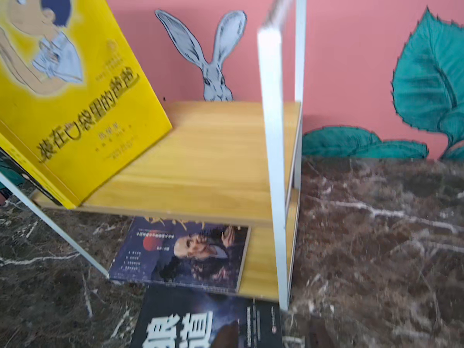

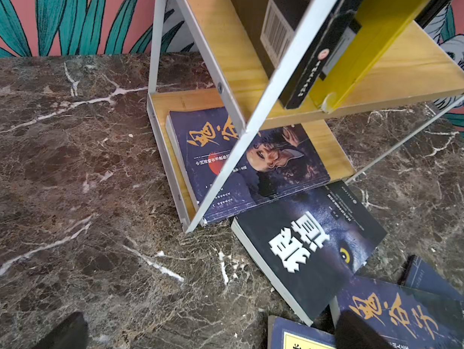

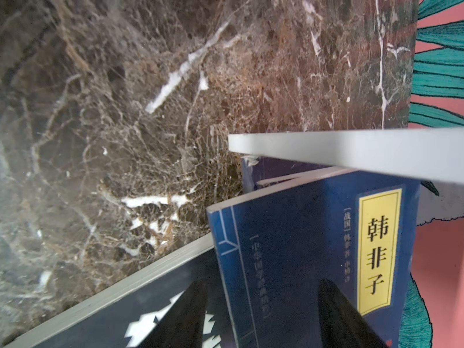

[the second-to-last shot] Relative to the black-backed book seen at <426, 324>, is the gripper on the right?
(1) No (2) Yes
1

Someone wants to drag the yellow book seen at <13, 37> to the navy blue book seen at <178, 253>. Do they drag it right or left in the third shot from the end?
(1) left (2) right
2

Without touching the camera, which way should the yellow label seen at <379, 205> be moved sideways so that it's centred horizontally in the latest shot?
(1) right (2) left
2

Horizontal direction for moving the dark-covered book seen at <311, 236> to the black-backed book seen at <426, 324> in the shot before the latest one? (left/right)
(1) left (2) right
2

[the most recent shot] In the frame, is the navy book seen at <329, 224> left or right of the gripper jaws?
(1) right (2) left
1

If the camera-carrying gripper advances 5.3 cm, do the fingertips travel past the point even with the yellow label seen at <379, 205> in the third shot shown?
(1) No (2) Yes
2

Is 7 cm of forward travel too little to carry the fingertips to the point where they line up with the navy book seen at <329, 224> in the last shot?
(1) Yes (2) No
2

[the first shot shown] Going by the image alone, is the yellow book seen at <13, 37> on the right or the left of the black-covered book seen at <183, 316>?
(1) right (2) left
2

